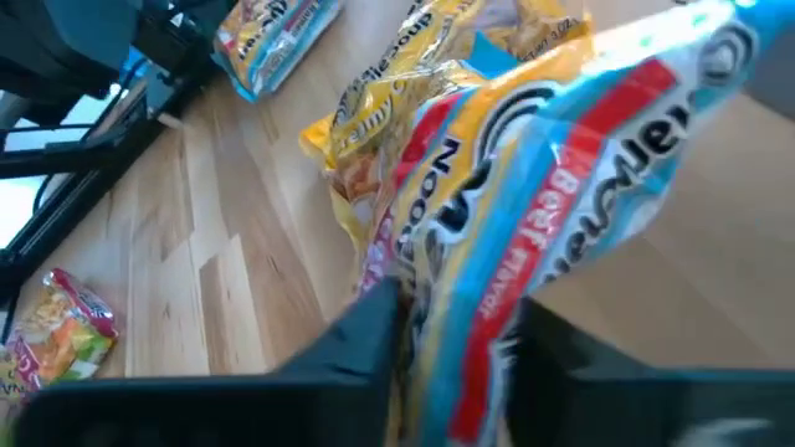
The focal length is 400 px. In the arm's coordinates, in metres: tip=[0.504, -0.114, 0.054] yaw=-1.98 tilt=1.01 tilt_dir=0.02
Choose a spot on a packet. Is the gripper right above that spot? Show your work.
Packet: at (65, 335)
Spot straight below the gripper: (444, 293)
Error right in the image ~ -0.321 m
Error up in the image ~ 0.035 m, ignoring height (the point only appears below the landing spot because of the viewpoint)
Image right, in the arm's axes = (cos(yaw), sin(yaw)) = (cos(-1.98), sin(-1.98)) = (-0.398, -0.917)
Image up, in the arm's axes = (-sin(yaw), cos(yaw)) = (0.917, -0.398)
Move = error right * image right + error up * image up = -0.321 * (-0.398, -0.917) + 0.035 * (0.917, -0.398) = (0.160, 0.280) m
Goal = tip + move = (0.504, -0.114) + (0.160, 0.280) = (0.664, 0.166) m
Distance to move = sqrt(0.160**2 + 0.280**2) = 0.322 m
Lined up (within 0.02 m)? 0.322 >= 0.02, so no
